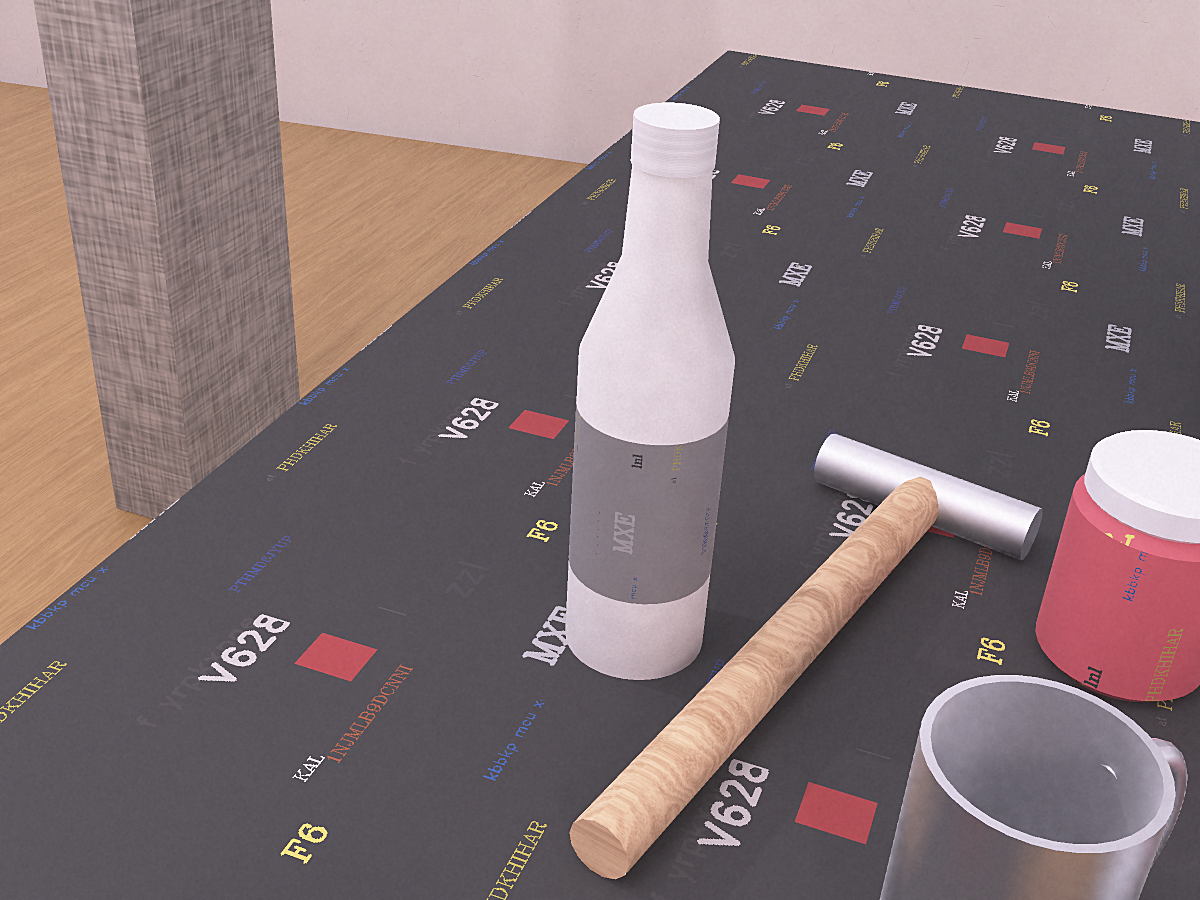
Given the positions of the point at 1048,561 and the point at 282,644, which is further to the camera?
the point at 1048,561

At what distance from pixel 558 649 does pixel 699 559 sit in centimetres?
7.9

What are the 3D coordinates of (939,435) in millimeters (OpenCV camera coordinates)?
(189, -8, 752)

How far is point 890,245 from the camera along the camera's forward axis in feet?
3.231

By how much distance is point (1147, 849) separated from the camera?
0.356 metres

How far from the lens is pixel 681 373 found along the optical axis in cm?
49.2

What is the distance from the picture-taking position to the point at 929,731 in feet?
1.257

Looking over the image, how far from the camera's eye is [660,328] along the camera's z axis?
0.487m

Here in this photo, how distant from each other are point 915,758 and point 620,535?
0.174m

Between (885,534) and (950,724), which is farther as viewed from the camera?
(885,534)

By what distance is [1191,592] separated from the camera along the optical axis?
531 mm

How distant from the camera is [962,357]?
836 millimetres

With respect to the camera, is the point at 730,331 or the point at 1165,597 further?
the point at 730,331

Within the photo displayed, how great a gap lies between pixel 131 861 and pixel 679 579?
0.745 feet

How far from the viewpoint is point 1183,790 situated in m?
0.420

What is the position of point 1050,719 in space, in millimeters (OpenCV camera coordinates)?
(136, 82, 408)

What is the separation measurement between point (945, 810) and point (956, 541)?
31.4cm
